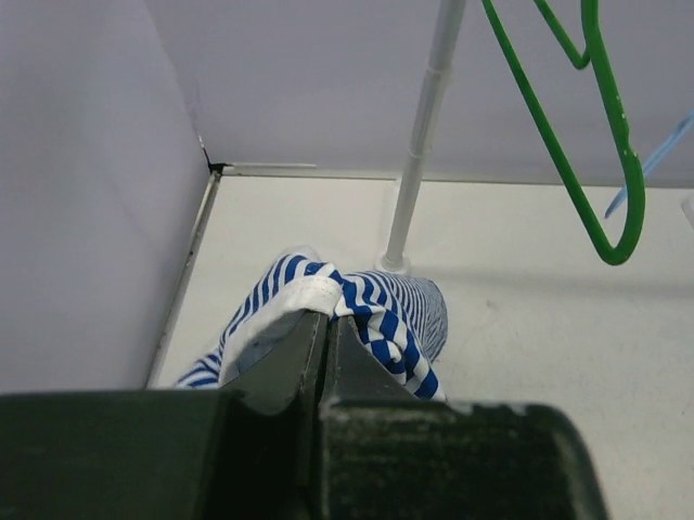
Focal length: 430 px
Need the closer of pixel (267, 364) and pixel (161, 340) to the camera.
a: pixel (267, 364)
b: pixel (161, 340)
Answer: a: pixel (267, 364)
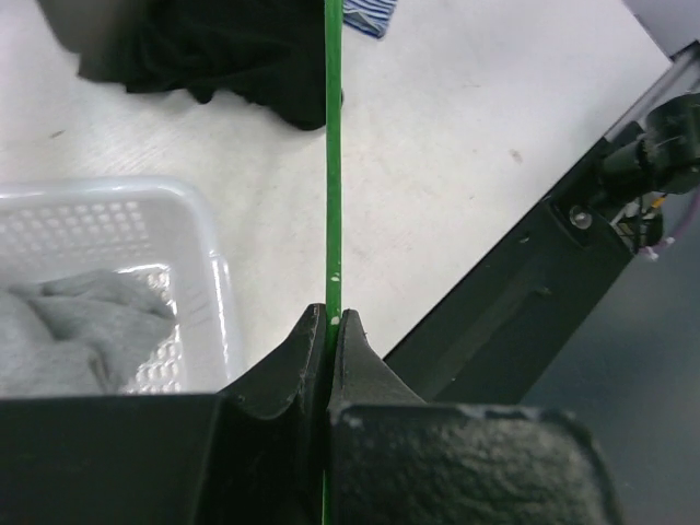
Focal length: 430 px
Need the closer of pixel (438, 147) and pixel (198, 73) to the camera.
a: pixel (438, 147)
b: pixel (198, 73)
Answer: b: pixel (198, 73)
